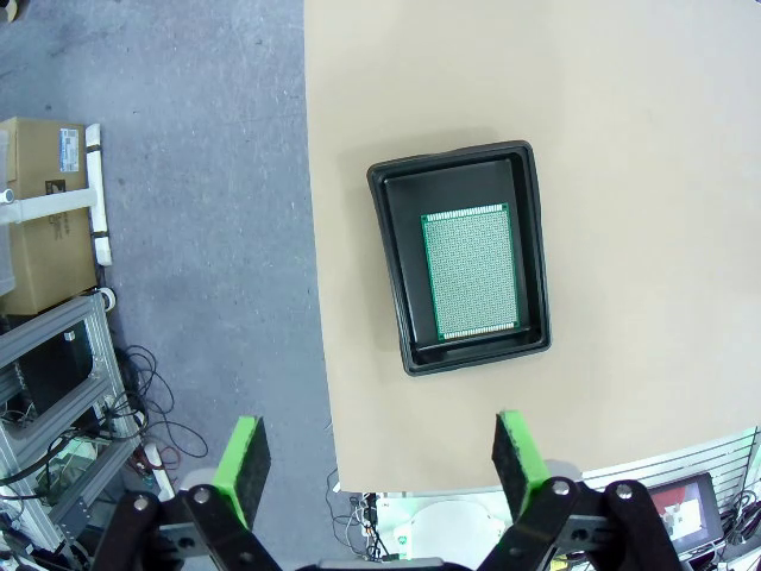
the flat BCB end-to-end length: 119 millimeters
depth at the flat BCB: 386 millimeters
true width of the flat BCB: 80 millimeters
